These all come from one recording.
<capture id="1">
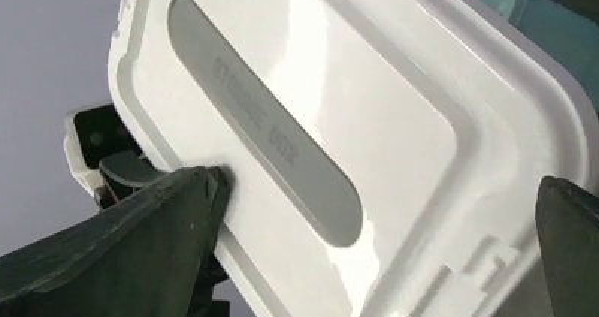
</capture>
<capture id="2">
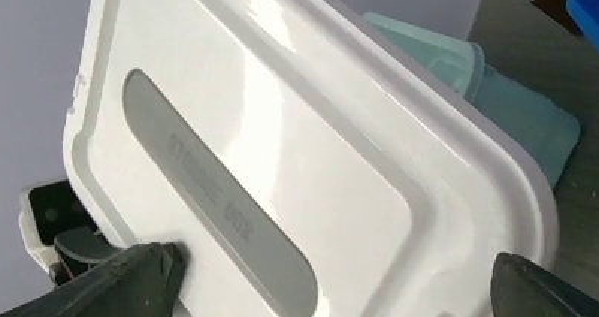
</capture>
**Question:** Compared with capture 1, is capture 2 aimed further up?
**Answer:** yes

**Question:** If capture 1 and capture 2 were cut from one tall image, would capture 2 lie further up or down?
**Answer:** up

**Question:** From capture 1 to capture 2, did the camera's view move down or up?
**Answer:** up

